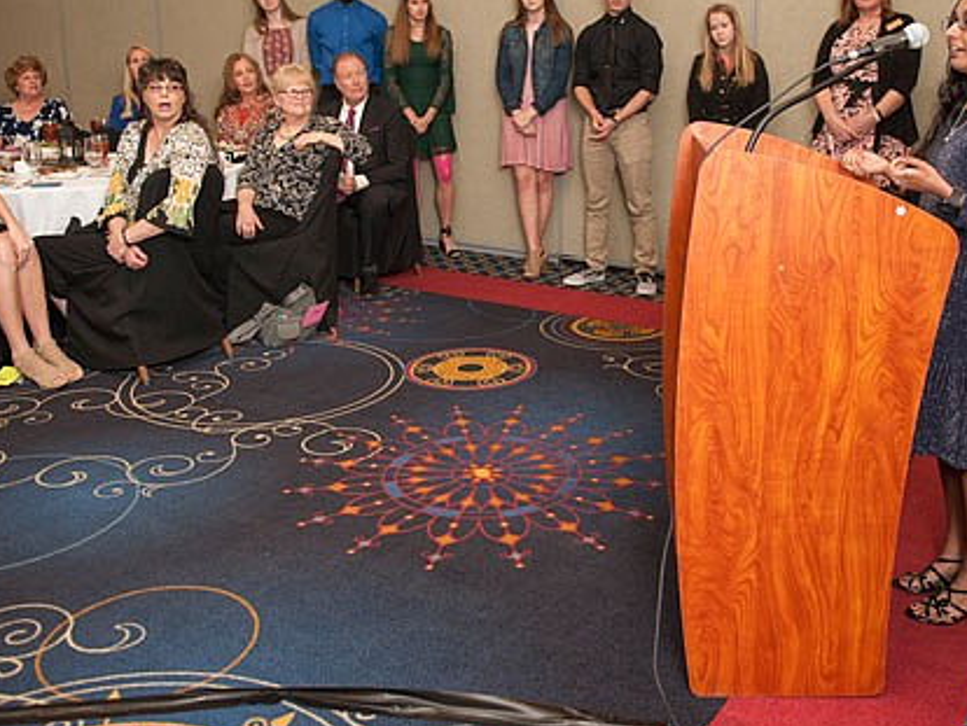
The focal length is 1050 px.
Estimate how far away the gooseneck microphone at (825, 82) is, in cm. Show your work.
Edge pixels: (747, 129), (925, 24)
Physical size across the line of sight ≈ 40.0 cm
Apparent size = √((925 - 747)² + (129 - 24)²) = 207 px
Distance from the camera = focal length × physical size / apparent size = 1050 × 40.0 / 207 = 202.9 cm
